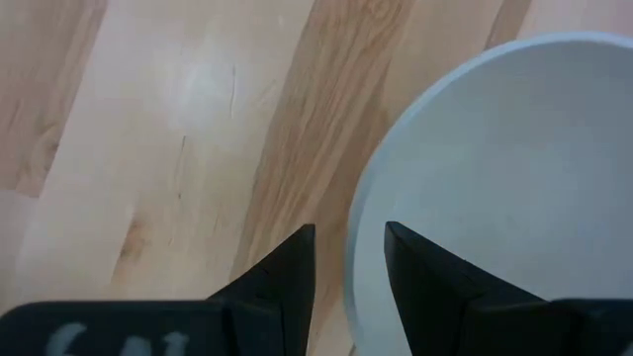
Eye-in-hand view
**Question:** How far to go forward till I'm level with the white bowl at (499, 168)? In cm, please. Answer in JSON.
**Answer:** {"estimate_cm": 6.0}

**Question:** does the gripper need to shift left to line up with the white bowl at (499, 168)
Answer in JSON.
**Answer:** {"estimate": false}

